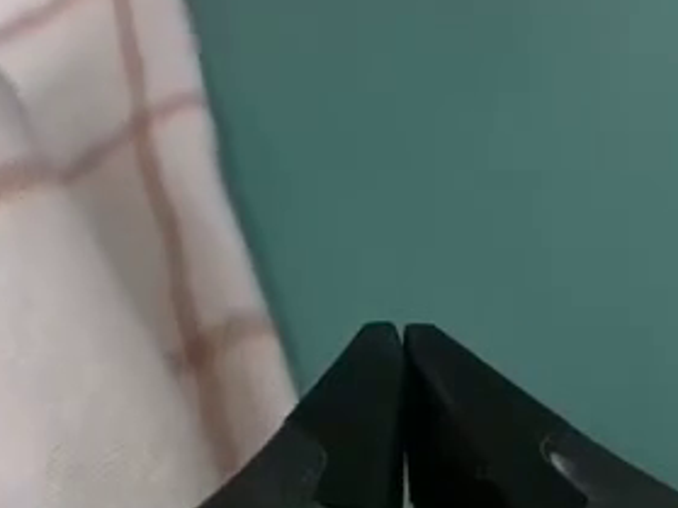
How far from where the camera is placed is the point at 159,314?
177mm

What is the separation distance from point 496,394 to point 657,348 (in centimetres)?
8.2

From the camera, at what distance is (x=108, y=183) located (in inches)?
7.77

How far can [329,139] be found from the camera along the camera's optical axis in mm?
190

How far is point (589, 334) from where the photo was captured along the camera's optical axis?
0.156 metres

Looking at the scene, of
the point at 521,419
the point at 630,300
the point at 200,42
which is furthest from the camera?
the point at 200,42

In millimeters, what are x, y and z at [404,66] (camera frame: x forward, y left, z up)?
(193, -16, 46)

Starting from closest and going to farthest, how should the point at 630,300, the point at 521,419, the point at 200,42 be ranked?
the point at 521,419 < the point at 630,300 < the point at 200,42

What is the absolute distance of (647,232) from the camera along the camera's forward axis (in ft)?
0.528

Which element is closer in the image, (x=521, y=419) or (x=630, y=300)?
(x=521, y=419)

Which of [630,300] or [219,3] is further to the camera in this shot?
[219,3]

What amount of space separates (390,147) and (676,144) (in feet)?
0.205

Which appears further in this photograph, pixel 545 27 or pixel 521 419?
pixel 545 27

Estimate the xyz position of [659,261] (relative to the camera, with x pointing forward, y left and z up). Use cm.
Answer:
(15.8, -6.4, -0.1)

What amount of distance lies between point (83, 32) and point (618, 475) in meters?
0.205

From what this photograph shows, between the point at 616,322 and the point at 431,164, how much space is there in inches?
2.11

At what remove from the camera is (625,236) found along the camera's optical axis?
6.36 inches

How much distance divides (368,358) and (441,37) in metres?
0.123

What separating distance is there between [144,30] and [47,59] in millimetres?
32

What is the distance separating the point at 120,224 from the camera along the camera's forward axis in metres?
0.190

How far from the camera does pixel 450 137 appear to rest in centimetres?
18.2

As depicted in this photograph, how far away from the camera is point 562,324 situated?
15.8 cm

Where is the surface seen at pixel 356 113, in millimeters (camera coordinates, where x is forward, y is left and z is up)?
(191, -4, 35)
